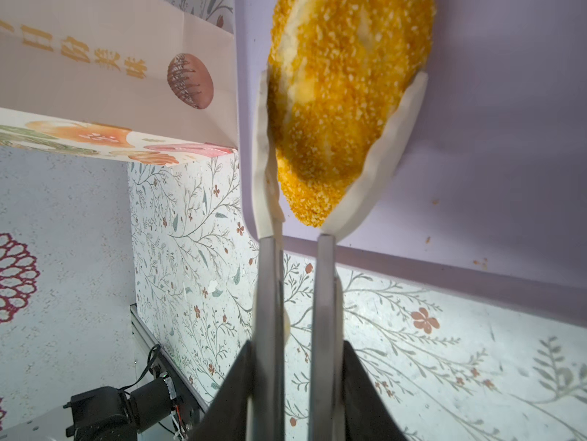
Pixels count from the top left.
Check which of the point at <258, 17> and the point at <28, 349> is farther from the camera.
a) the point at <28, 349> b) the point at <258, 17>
a
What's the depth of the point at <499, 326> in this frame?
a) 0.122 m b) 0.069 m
a
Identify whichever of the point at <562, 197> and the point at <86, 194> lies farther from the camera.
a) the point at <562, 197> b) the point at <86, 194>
b
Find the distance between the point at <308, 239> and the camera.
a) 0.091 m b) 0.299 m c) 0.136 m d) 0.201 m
d
